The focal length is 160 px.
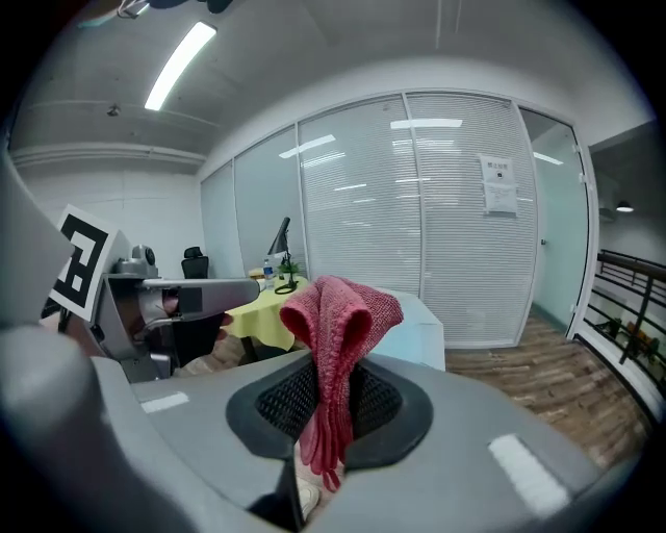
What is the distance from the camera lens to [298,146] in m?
1.488

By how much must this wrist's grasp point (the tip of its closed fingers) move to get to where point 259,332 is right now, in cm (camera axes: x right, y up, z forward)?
(-41.4, -32.4, 70.9)

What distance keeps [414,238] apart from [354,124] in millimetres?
1274

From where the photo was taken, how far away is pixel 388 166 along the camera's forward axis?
122.6 centimetres

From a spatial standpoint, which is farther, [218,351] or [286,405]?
[218,351]

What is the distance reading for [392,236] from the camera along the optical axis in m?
1.350

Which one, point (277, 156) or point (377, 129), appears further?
point (277, 156)

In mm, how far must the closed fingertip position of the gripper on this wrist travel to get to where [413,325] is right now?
1035

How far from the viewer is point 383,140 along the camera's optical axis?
118.3 cm

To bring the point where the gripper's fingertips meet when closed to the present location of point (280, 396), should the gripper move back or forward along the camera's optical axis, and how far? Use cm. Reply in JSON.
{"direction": "back", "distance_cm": 4.8}

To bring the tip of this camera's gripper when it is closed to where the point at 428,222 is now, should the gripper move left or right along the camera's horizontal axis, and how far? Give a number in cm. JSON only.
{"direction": "right", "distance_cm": 82.4}

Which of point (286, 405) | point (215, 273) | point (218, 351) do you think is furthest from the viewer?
point (215, 273)

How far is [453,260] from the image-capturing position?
1.181 m

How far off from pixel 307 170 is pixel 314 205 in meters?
0.408

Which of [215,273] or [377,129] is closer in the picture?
[377,129]

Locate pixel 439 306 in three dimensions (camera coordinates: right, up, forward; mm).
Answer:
(1002, -373, 1291)

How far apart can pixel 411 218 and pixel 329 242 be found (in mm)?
815

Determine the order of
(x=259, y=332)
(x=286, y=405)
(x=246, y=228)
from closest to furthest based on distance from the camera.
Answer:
(x=286, y=405)
(x=259, y=332)
(x=246, y=228)

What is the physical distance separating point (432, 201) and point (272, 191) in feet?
5.665

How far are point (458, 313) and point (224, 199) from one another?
3452 mm

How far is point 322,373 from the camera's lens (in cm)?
8.1

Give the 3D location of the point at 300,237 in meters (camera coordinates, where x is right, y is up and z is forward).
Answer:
(-0.365, 0.322, 1.704)

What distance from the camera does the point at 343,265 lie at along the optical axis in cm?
158.5

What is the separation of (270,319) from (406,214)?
132.3 cm

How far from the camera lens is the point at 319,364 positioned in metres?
0.084

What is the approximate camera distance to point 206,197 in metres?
2.361

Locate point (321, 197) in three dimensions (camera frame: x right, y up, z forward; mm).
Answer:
(-124, 714, 1528)
